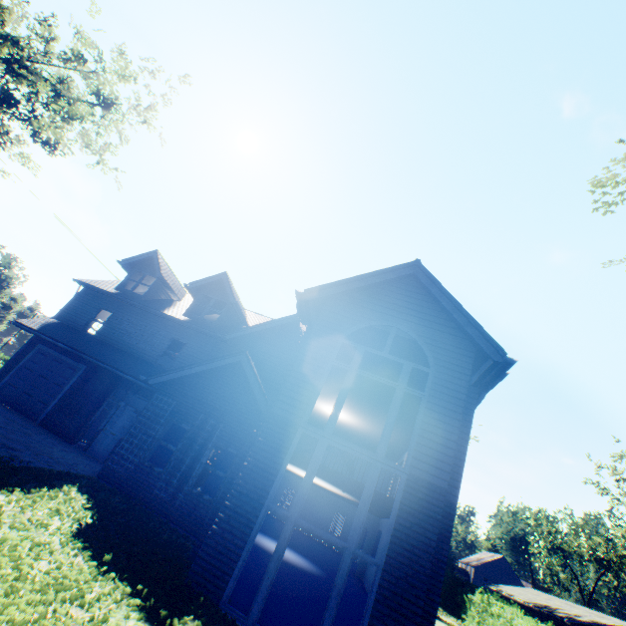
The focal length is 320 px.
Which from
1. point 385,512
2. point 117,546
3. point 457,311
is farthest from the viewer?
point 385,512

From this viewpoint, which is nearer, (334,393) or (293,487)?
(334,393)

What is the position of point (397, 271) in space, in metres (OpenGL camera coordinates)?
(2.39, 1.16, -9.03)

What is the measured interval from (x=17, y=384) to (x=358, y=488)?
16.9 metres

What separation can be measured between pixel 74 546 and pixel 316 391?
218 inches

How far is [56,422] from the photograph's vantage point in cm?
1436

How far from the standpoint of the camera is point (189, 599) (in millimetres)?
5625

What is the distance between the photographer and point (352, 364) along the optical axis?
26.7ft

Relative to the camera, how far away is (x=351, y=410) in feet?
52.7

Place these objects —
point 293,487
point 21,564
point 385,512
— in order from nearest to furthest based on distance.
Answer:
point 21,564
point 385,512
point 293,487

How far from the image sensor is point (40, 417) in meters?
14.5

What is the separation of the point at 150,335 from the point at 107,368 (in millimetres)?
2841

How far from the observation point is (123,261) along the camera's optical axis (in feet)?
62.8

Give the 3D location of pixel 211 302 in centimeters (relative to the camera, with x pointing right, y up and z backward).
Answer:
(-556, 55, -1762)

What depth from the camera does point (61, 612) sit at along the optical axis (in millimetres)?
4505

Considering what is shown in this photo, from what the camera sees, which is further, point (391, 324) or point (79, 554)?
point (391, 324)

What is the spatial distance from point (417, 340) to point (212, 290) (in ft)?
42.6

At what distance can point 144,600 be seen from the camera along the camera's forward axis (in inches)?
206

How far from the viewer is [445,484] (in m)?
6.54

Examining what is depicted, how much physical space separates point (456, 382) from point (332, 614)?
5239 mm

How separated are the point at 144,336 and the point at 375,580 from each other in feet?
49.2

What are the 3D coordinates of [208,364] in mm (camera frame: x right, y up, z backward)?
(-3898, -1945, -11970)

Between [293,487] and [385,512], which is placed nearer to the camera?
[385,512]
